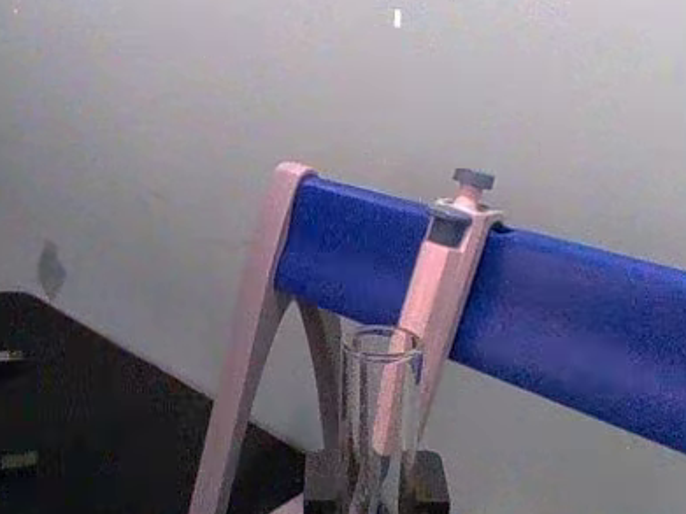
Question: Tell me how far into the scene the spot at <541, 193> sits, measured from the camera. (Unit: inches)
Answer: about 16.5 in

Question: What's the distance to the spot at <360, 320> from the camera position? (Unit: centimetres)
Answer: about 36.6 cm

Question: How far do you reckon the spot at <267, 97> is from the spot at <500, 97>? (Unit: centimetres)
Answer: about 20.3 cm

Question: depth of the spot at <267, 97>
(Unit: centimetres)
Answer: about 54.9 cm

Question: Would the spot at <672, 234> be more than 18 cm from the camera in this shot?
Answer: yes

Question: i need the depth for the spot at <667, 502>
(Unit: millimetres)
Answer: about 408 mm

